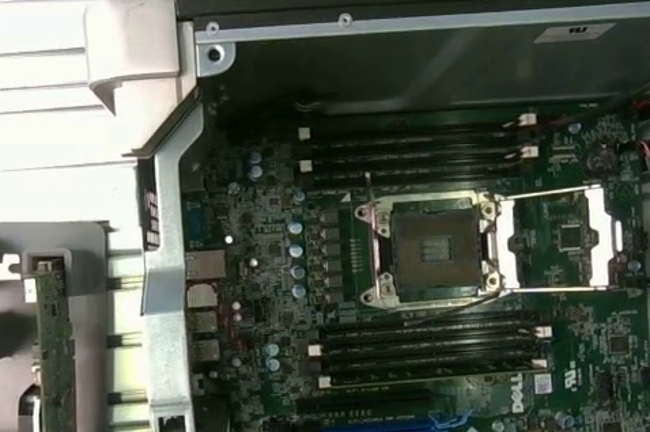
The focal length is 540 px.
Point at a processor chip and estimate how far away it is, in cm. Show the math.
Pixel: (435, 243)
Edges: (392, 249), (479, 244)
Span in pixels = √((479 - 392)² + (249 - 244)²) = 87 px
Physical span ≈ 5.8 cm
Distance from the camera = focal length · physical span / span in pixels = 540 · 5.8 / 87 = 36.0 cm
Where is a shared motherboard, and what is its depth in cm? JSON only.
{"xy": [418, 284], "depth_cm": 35.0}
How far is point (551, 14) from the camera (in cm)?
21.3
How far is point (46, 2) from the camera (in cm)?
36.2
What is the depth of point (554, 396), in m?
0.356
